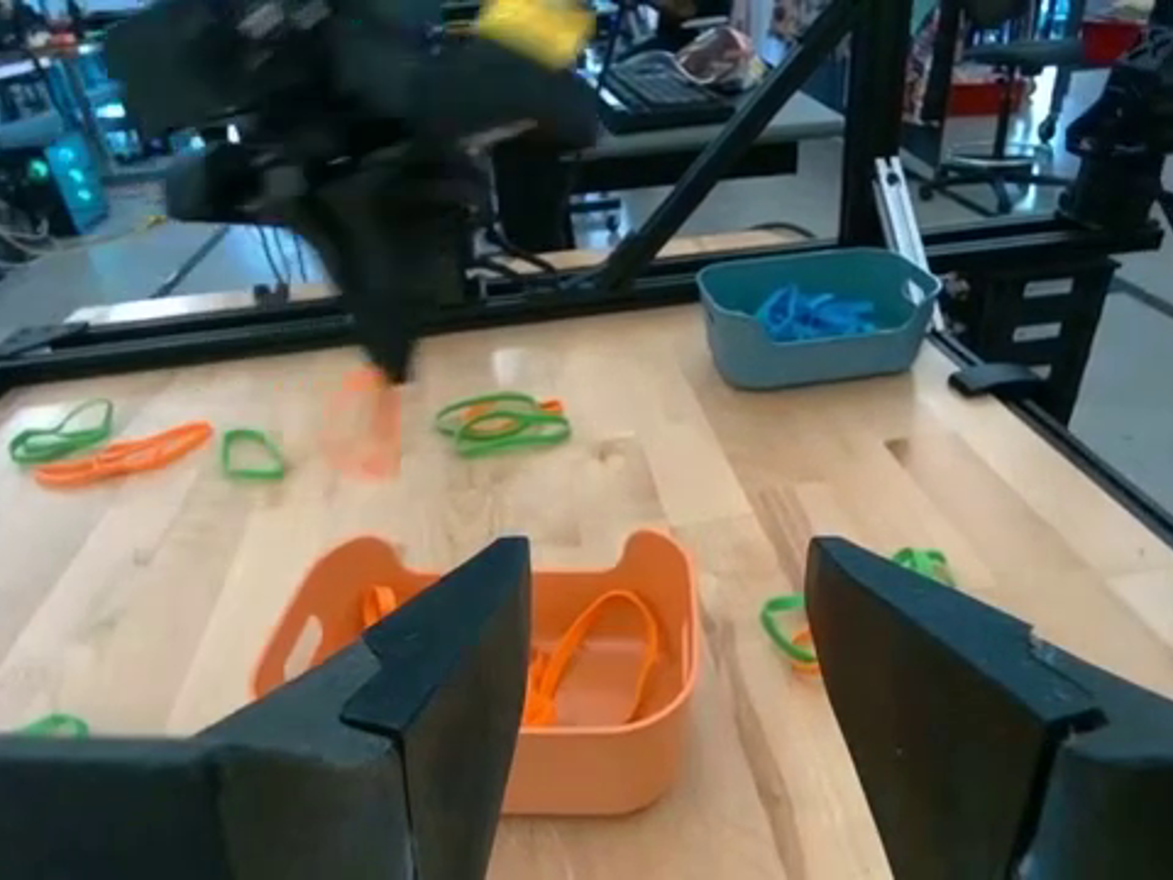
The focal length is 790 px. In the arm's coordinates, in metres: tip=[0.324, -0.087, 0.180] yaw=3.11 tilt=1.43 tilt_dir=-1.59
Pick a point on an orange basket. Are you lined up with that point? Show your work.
Orange basket: at (592, 768)
Going straight down, the gripper lands: below the image
Gap right in the image ≈ -0.025 m
Gap up in the image ≈ 0.089 m
Image right, in the arm's axes = (cos(yaw), sin(yaw)) = (cos(3.11), sin(3.11)) = (-1.000, 0.032)
Image up, in the arm's axes = (-sin(yaw), cos(yaw)) = (-0.032, -1.000)
Move = gap right × image right + gap up × image up = -0.025 × (-1.000, 0.032) + 0.089 × (-0.032, -1.000) = (0.022, -0.090) m
Target = tip + move = (0.324, -0.087) + (0.022, -0.090) = (0.346, -0.177) m
Length of the move = √(0.022² + (-0.090)²) = 0.093 m
Lined up (within 0.02 m)? 0.093 ≥ 0.02, so no
